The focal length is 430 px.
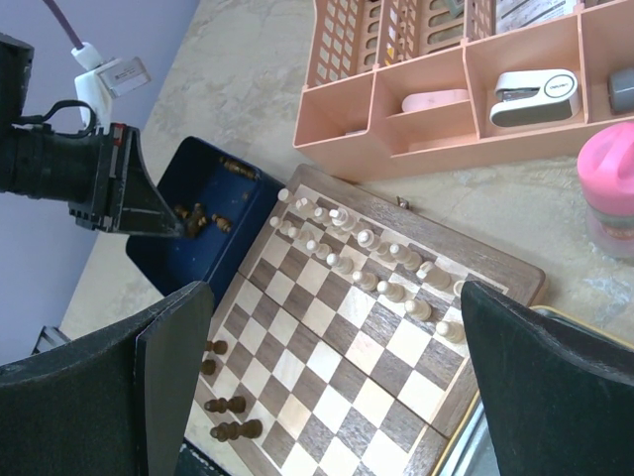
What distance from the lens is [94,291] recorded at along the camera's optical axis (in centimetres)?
72.2

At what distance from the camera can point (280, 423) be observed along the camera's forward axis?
0.400 meters

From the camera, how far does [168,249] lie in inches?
24.71

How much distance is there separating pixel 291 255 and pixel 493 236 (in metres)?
0.203

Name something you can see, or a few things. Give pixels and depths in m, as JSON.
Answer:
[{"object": "peach organizer", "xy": [526, 144], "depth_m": 0.340}]

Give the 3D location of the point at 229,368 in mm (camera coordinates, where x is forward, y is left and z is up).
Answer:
(459, 92, -138)

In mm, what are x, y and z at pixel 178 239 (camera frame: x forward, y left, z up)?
(621, 195, -2)

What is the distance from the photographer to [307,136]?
1.403 ft

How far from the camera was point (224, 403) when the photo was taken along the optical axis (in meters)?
0.415

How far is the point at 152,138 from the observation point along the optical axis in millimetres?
767

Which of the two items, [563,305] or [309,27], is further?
[309,27]

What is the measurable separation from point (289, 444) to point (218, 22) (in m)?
0.688

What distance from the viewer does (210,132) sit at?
0.663 m

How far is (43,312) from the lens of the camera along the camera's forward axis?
2.504 ft

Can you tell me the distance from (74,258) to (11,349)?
0.178 m

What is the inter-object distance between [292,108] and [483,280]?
35.2 centimetres

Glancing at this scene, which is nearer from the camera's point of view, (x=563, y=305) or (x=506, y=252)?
(x=563, y=305)

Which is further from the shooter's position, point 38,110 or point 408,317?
point 38,110
